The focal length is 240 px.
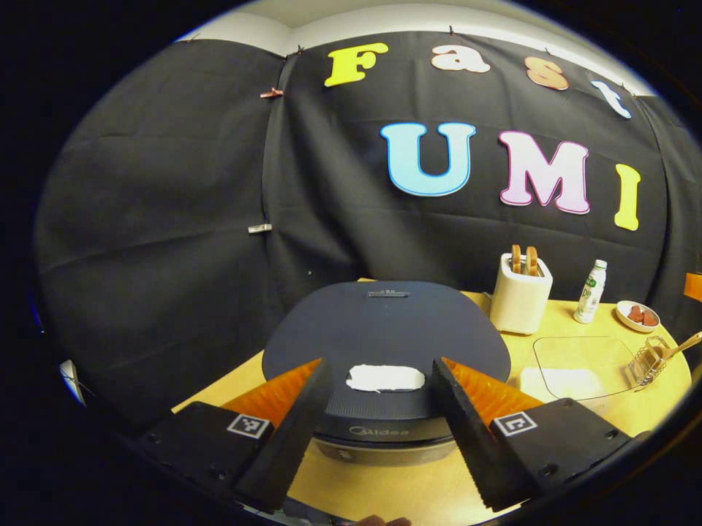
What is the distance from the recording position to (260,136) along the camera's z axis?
2.635ft

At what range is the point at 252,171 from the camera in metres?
0.813

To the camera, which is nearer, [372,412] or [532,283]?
[372,412]

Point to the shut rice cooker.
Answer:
(385,343)

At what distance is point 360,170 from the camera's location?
771 millimetres

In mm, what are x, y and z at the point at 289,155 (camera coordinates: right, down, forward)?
(-270, -507, 857)

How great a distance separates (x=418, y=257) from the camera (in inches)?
30.89

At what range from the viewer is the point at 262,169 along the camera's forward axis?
2.814ft

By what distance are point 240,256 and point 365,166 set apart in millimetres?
590

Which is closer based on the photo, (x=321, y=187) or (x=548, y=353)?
(x=548, y=353)

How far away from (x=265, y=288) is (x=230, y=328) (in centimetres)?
24.6

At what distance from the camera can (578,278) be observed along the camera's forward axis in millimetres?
542

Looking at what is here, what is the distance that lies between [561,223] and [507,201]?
22.4cm

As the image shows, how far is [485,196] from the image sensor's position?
63.4 centimetres

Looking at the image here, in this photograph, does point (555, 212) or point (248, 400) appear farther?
point (555, 212)

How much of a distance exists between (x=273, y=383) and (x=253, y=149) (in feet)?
3.188

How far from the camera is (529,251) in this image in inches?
17.36

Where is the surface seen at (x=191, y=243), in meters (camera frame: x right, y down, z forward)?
(-0.522, -0.072, 0.630)
